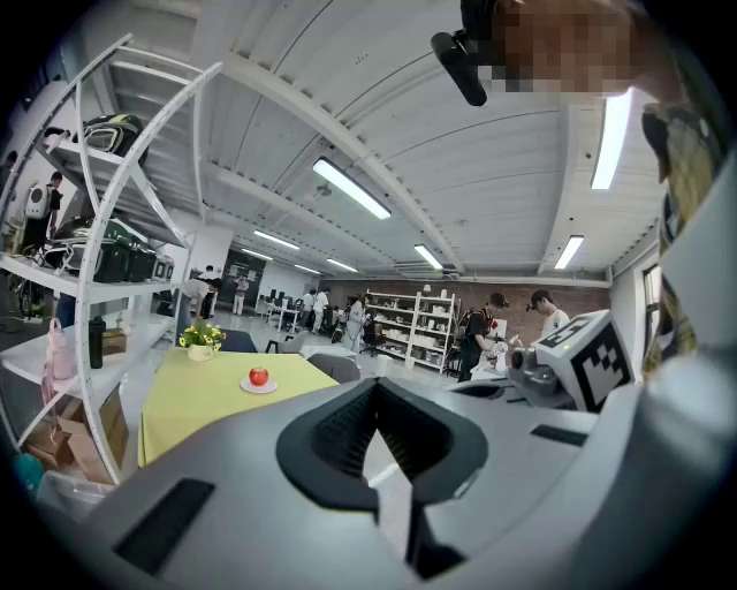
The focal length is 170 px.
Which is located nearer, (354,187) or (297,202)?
(354,187)

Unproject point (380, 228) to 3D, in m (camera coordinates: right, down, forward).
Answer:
(0.180, -1.390, 3.539)

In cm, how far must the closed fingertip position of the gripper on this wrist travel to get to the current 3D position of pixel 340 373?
122.4

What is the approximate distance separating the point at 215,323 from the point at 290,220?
346.6 centimetres

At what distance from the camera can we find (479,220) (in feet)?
8.118

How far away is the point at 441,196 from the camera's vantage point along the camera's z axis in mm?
2196

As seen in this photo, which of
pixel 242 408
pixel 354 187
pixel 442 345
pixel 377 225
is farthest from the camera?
pixel 442 345

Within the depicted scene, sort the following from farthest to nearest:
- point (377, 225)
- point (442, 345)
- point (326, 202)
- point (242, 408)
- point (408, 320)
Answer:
1. point (408, 320)
2. point (442, 345)
3. point (377, 225)
4. point (326, 202)
5. point (242, 408)

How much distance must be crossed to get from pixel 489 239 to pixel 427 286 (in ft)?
7.027

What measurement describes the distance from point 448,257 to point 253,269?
6476mm

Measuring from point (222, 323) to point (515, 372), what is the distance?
19.313ft

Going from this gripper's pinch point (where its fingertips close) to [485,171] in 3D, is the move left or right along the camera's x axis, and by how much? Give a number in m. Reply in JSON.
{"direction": "right", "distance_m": 1.295}

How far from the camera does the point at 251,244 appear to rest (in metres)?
5.395

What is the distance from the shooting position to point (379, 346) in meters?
5.291

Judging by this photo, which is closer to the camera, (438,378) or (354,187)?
(354,187)

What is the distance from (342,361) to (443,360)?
358.9 cm

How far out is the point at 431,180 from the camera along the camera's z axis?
1.947 metres

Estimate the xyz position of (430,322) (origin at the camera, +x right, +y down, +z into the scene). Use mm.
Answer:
(1553, 739, 4500)

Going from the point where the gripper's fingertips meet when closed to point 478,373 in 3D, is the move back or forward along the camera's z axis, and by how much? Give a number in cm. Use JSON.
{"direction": "forward", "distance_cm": 138.5}

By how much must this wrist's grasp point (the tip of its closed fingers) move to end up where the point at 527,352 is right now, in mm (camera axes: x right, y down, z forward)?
(142, 2, 20)

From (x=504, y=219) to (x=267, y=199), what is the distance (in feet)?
13.207

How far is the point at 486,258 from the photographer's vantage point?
3.729m

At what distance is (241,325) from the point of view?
173.85 inches

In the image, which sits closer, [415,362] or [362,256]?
[415,362]

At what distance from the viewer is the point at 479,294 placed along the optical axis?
4.263m

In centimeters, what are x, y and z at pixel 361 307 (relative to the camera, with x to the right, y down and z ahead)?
(-22.4, 25.7, 353.1)

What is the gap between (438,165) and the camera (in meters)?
1.686
